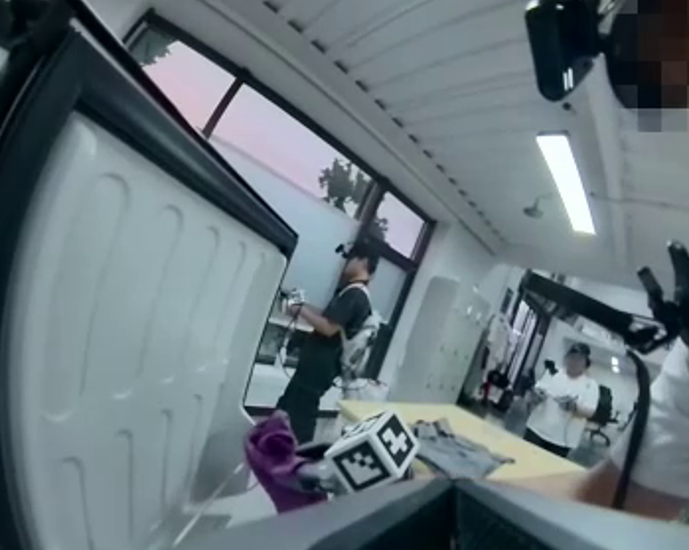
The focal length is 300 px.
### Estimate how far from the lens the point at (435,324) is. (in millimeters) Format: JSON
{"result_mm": 2822}

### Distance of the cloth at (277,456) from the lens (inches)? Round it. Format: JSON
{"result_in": 15}

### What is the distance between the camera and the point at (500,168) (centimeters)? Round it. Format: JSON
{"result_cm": 227}

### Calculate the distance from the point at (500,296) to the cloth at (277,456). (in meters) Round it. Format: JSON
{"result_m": 3.86}

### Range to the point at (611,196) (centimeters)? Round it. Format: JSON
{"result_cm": 151}

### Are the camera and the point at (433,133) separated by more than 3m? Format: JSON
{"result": false}

